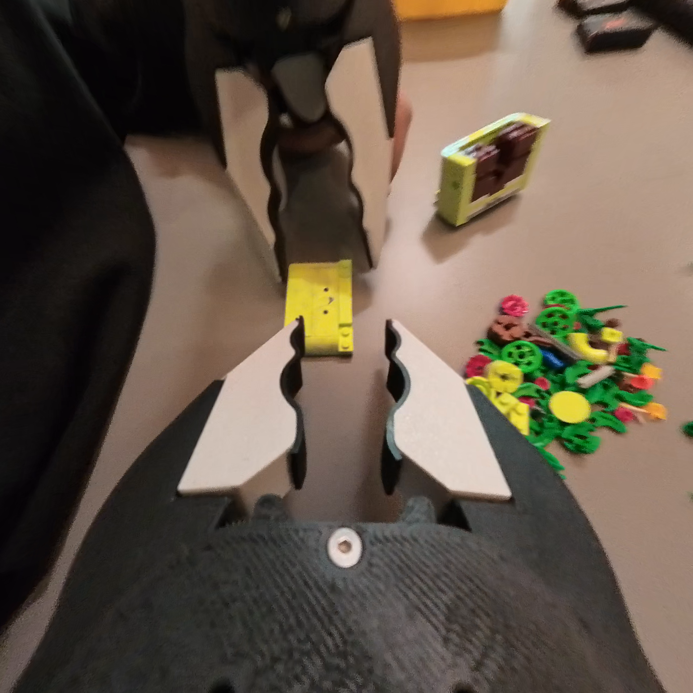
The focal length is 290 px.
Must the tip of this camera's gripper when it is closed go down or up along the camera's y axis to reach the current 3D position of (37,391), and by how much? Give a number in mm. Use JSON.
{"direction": "down", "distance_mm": 36}

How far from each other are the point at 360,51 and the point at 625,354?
20.6 cm

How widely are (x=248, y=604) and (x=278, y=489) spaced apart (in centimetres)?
2.8

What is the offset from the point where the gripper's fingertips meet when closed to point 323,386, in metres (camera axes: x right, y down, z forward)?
(-0.013, 0.037, 0.014)

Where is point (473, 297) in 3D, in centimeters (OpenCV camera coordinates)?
(8.0, -3.1, 18.4)

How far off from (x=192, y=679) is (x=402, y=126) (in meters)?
0.231

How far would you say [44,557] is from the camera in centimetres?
13.4

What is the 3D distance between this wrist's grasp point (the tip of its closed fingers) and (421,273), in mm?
73

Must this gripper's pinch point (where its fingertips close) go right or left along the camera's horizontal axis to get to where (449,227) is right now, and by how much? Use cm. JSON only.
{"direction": "right", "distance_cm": 7.3}

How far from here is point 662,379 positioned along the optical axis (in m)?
0.159

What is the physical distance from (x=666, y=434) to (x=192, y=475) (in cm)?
21.5

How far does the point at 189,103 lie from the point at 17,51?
11.6 centimetres

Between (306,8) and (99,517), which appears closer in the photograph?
(99,517)

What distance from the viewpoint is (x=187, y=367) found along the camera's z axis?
0.175 m

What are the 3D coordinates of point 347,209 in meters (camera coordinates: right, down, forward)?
(0.001, -0.102, 0.218)

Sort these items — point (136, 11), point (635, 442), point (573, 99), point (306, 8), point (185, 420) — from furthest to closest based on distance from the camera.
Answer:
point (573, 99), point (136, 11), point (635, 442), point (306, 8), point (185, 420)

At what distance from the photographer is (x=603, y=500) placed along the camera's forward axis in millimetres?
139

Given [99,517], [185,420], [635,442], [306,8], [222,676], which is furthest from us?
[635,442]

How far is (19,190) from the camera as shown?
0.147 meters

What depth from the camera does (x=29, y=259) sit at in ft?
0.488

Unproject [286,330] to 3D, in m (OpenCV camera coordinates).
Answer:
(-0.024, -0.006, 0.118)

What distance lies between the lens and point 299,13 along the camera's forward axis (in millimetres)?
127

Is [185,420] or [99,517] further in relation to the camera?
[185,420]

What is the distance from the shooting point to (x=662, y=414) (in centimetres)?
14.9

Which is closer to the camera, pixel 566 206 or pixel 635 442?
pixel 635 442

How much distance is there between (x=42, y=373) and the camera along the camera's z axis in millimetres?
141

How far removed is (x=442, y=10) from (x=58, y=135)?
0.385m
